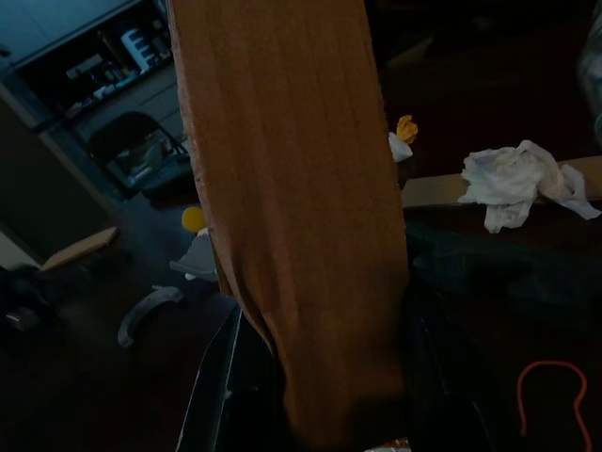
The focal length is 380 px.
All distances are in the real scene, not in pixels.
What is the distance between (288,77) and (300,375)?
6.0 cm

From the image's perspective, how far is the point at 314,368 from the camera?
0.251 ft

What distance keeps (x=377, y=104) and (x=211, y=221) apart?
43 millimetres

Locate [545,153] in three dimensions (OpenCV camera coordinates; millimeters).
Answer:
(144, -39, 222)

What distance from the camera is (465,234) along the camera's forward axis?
0.815 ft

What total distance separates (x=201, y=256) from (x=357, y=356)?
0.951 ft

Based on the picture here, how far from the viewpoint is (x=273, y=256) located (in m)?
0.074

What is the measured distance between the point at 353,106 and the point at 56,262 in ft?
2.252

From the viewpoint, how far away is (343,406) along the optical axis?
0.079 meters

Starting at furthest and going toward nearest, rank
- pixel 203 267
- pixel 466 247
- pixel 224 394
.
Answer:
pixel 203 267
pixel 466 247
pixel 224 394

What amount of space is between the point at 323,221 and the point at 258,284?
1.8 centimetres

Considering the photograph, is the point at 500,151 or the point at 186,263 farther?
the point at 186,263

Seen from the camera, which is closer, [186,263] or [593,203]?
[593,203]

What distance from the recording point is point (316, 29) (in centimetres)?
7.7

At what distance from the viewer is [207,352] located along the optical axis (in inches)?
2.80

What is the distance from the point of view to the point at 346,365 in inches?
3.10

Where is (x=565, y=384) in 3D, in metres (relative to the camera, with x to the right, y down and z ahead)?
(0.111, 0.068, 0.157)

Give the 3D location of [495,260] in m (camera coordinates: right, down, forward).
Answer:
(0.105, 0.022, 0.205)

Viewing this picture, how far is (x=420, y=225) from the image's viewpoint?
25.4 centimetres

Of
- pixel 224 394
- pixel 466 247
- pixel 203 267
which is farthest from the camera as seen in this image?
pixel 203 267

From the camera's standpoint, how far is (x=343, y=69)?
0.079 meters

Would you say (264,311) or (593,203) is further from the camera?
(593,203)

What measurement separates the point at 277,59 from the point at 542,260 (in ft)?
0.579
